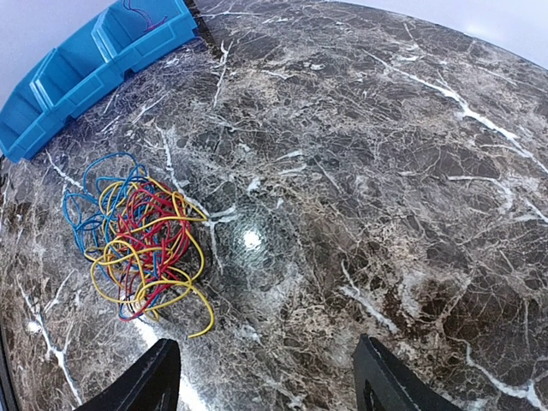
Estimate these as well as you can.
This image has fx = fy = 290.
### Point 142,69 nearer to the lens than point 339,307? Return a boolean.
false

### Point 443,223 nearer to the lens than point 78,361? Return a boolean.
true

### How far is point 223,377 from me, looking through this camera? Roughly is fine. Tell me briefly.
Seen from the camera, point 223,377 lies at a depth of 18 cm.

